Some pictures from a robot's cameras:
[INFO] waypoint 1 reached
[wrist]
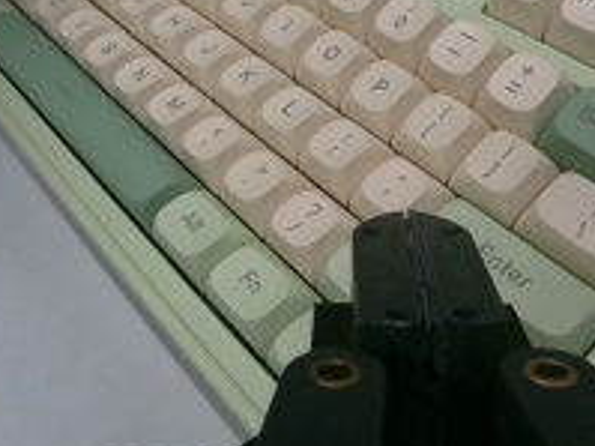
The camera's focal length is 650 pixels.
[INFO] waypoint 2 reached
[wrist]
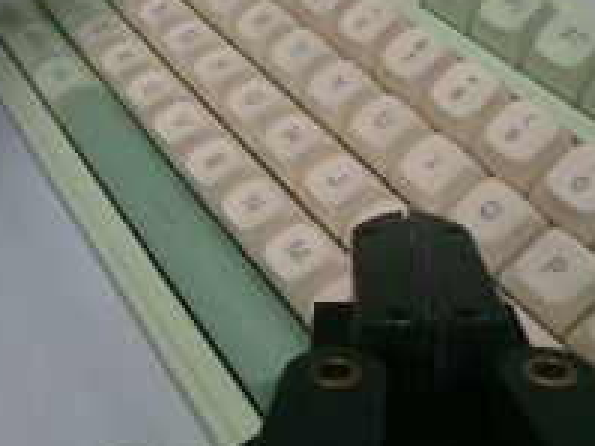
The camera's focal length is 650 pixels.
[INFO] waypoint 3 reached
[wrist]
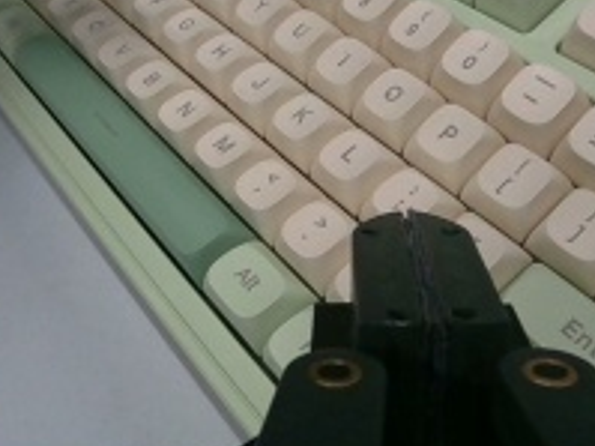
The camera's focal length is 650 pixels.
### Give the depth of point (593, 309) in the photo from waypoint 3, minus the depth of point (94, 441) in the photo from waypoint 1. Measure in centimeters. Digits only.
-4.6

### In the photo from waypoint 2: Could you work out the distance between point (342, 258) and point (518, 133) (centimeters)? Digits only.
5.0

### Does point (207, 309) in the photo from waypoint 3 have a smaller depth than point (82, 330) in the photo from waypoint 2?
Yes.

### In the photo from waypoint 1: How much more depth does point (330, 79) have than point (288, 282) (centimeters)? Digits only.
2.6

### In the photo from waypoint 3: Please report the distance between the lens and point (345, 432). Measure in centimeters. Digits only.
5.7

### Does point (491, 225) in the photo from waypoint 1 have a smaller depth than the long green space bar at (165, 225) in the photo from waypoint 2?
Yes.

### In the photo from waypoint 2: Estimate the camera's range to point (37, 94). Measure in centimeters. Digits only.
21.6

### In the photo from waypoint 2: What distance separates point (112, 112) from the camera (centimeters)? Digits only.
19.5

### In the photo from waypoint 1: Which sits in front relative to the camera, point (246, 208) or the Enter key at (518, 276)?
Enter key at (518, 276)

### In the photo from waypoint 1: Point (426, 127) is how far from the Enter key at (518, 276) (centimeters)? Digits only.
4.3

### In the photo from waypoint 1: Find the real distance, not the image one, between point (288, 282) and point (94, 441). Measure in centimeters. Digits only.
6.7

